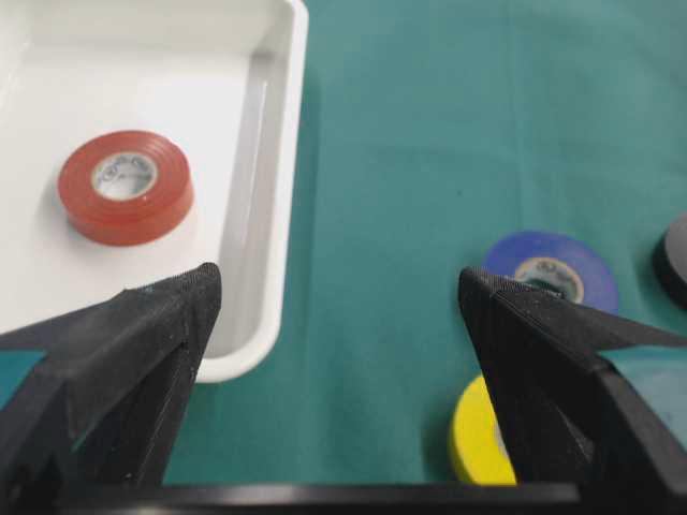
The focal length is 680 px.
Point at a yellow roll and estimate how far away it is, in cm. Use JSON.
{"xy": [478, 453], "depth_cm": 31.6}
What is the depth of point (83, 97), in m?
0.458
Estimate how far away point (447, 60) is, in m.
0.495
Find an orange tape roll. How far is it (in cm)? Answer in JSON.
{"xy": [125, 188], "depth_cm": 41.2}
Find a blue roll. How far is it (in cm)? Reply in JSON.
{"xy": [544, 260], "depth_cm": 38.1}
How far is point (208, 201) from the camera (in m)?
0.414
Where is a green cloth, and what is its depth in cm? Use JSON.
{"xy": [464, 123], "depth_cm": 46.0}
